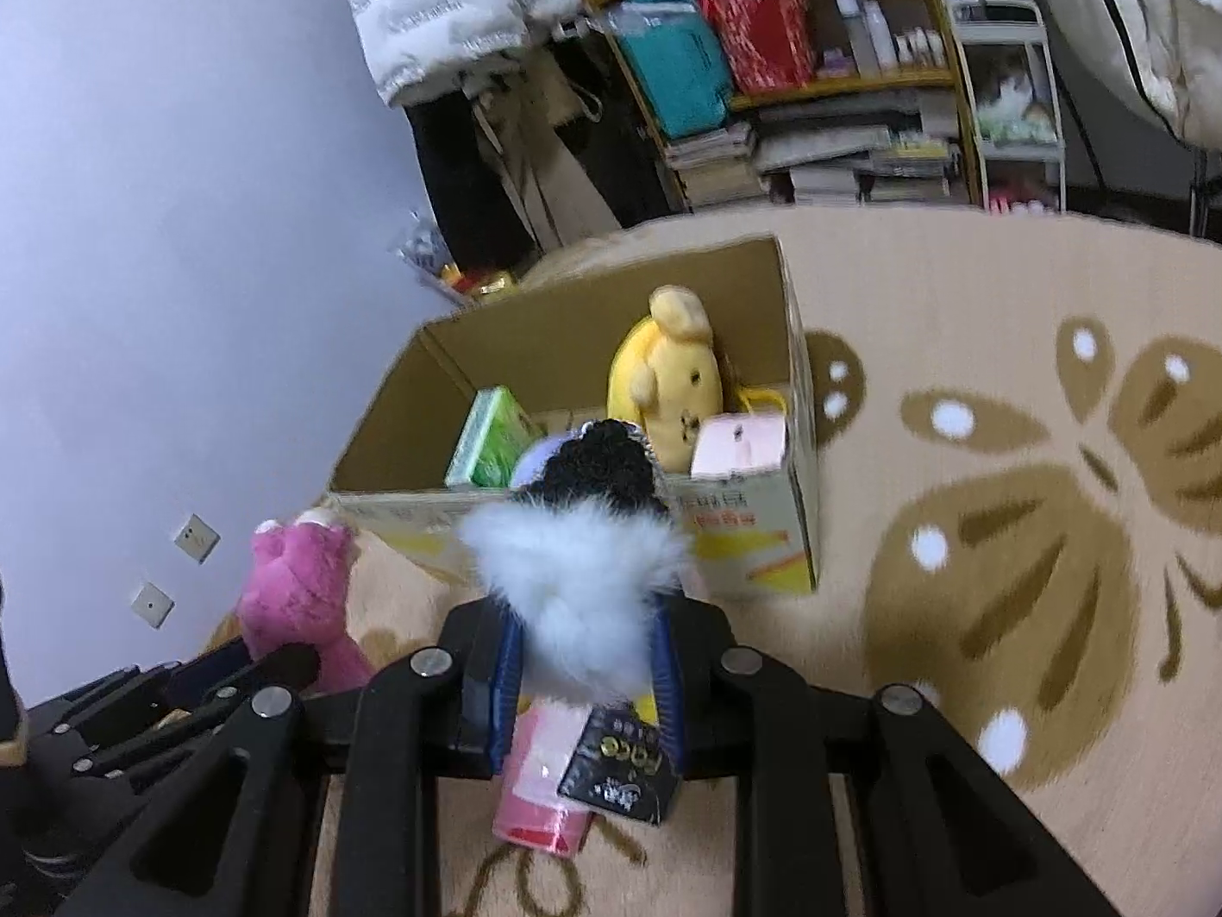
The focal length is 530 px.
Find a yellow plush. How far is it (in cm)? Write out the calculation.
Location: (665, 376)
Endpoints: (619, 348), (722, 405)
Size in pixels = √((722 - 619)² + (405 - 348)²) = 118 px
Physical size ≈ 6.2 cm
Distance from the camera = focal length × physical size / size in pixels = 530 × 6.2 / 118 = 27.8 cm
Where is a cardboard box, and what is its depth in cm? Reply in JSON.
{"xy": [550, 341], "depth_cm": 33.6}
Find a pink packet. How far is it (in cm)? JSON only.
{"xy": [531, 816], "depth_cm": 19.2}
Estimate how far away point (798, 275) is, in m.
0.41
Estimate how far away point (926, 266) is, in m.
0.35
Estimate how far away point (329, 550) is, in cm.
18.8
